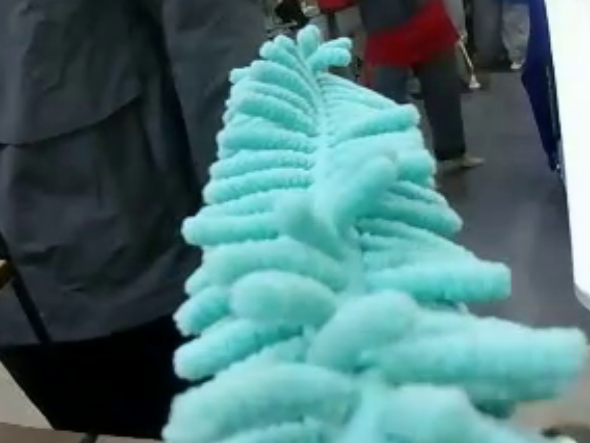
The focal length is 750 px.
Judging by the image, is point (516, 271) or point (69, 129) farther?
point (516, 271)

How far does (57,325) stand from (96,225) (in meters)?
0.120

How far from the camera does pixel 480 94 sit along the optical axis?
11.222 ft

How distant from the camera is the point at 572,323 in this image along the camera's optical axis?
1846 mm

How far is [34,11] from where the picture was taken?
1.903 ft

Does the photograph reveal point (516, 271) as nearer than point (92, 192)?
No

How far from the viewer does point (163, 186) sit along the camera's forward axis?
0.687 meters

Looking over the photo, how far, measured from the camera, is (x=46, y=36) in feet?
1.928

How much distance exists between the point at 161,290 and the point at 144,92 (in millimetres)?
191

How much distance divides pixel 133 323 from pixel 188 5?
1.020 feet

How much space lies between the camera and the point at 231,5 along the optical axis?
593 millimetres

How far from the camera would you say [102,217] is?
66.1 cm

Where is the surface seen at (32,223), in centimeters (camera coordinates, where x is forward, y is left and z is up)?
(65.8, 24.0, -0.5)

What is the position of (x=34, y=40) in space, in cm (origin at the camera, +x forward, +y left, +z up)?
(58.6, 21.9, 14.7)

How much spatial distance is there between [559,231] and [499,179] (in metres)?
0.446

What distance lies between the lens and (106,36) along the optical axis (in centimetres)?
61.5

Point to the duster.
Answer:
[343, 362]
